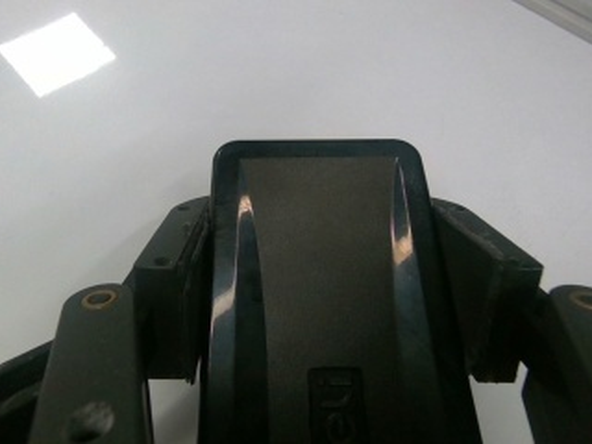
### If I'm looking through this camera, how far away is the eraser seen at (317, 296)? Answer in inches.
3.0

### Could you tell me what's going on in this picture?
A black robotic gripper is holding a dark, rounded-corner object in front of a shiny white surface that reflects a bright light.

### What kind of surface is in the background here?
A smooth, shiny white surface

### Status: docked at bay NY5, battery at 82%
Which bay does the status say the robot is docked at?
The robot is docked at bay NY5.

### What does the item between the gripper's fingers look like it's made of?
It seems to be made of plastic, with glossy sides and a matte strip down the middle.

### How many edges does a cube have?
Twelve edges

